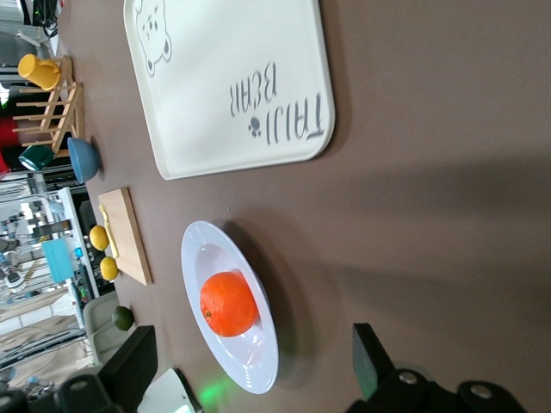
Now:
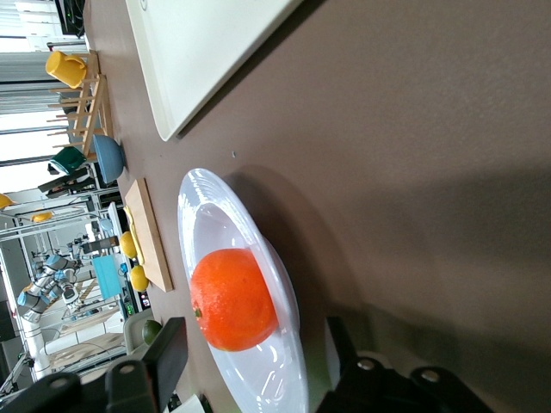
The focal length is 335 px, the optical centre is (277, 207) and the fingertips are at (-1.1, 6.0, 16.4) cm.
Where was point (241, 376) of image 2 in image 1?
[229, 353]
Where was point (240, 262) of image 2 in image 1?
[236, 283]
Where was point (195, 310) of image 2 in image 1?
[206, 312]
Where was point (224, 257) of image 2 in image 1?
[225, 279]
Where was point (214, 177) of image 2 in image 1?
[218, 230]
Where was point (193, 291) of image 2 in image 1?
[204, 300]
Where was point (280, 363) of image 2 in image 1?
[258, 343]
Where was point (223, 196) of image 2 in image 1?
[223, 241]
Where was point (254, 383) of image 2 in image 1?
[240, 357]
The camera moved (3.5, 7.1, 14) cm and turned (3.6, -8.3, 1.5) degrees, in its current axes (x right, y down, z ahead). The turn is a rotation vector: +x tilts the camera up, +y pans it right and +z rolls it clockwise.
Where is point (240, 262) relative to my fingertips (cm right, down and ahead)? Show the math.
In image 1: (236, 283)
Lens distortion: small
Without the rotation = (236, 283) rotated by (-3.6, 8.3, -1.5) degrees = (287, 305)
Disparity in x = 287 − 240 = 47 px
Pixels from centre = 287 − 277 = 10 px
Depth = (focal length × move right − pixels from centre × move ahead) / disparity = (335 × 3.5 − 10 × 14) / 47 = (1172.5 − 140) / 47 = 1032.5 / 47 = 22.0 cm
Right of the camera = (x − centre x) × depth / focal length = (240 − 277) × 22.0 / 335 = -2.4 cm
Down from the camera = (y − centre y) × depth / focal length = (262 − 207) × 22.0 / 335 = 3.6 cm
From the fingertips = (right, down, depth) − fingertips = (-2.4, 3.6, 22.0) − (-1.1, 6.0, 16.4) = (-1.3, -2.4, 5.6) cm
Would closing now pinch that exact spot? no
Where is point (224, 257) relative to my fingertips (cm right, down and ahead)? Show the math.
In image 1: (225, 279)
Lens distortion: small
Without the rotation = (225, 279) rotated by (-3.6, 8.3, -1.5) degrees = (276, 301)
Disparity in x = 276 − 224 = 52 px
Pixels from centre = 276 − 277 = -1 px
Depth = (focal length × move right − pixels from centre × move ahead) / disparity = (335 × 3.5 − (-1) × 14) / 52 = (1172.5 − (-14)) / 52 = 1186.5 / 52 = 22.8 cm
Right of the camera = (x − centre x) × depth / focal length = (224 − 277) × 22.8 / 335 = -3.6 cm
Down from the camera = (y − centre y) × depth / focal length = (257 − 207) × 22.8 / 335 = 3.4 cm
From the fingertips = (right, down, depth) − fingertips = (-3.6, 3.4, 22.8) − (-1.1, 6.0, 16.4) = (-2.5, -2.6, 6.4) cm
Would closing now pinch that exact spot? no
